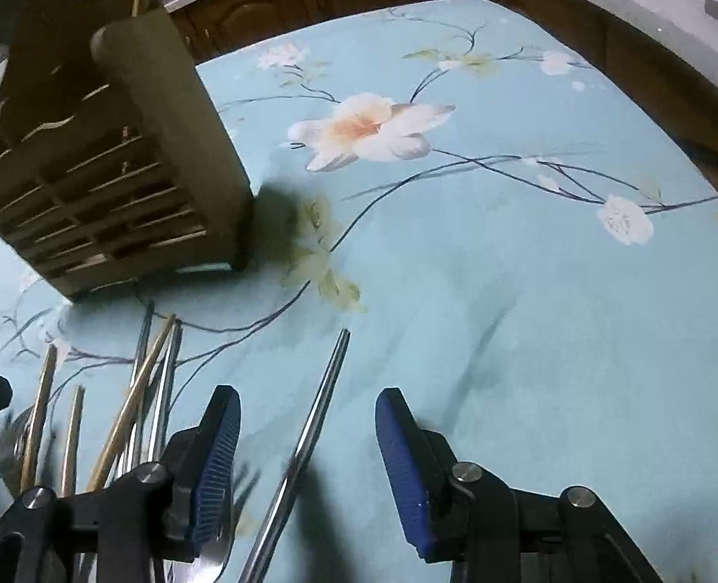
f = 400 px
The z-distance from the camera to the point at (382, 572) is 0.104 m.
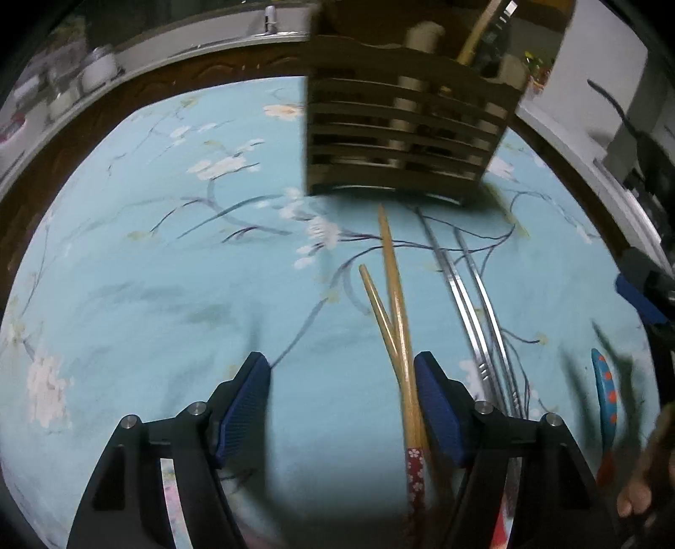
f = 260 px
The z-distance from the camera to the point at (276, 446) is 0.102 m.
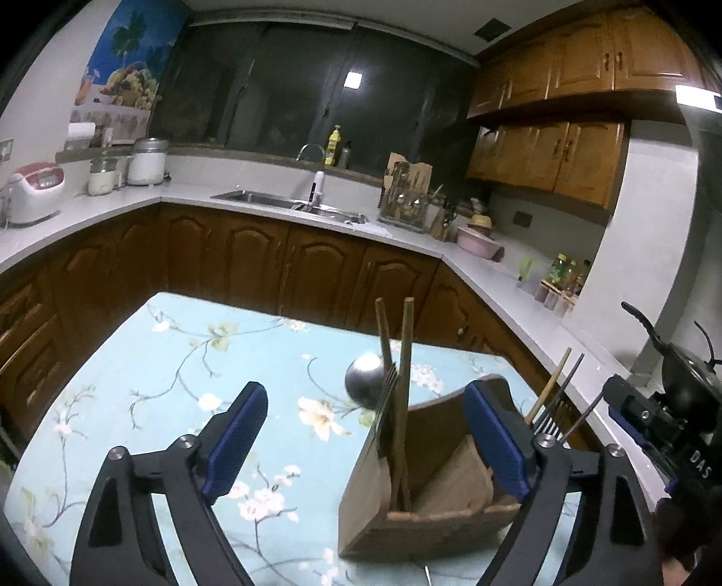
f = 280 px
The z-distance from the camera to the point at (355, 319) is 1.364 m.
